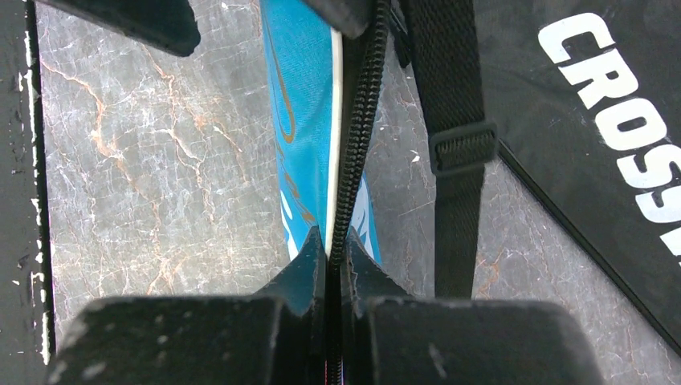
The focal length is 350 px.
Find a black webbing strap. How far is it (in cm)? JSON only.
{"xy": [441, 19], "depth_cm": 9.4}
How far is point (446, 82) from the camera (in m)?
0.10
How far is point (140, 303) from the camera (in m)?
0.03
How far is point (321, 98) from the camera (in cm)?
10.5
